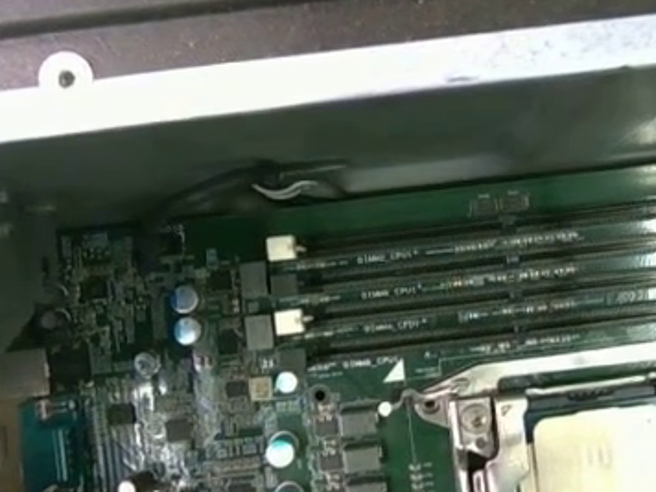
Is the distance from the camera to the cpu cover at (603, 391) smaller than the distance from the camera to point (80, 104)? nope
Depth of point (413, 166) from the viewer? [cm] 19.1 cm
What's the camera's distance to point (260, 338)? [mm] 214 mm
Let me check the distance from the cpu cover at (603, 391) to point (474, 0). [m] 0.162 m
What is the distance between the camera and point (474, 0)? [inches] 2.7 in
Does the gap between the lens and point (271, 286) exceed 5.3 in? yep
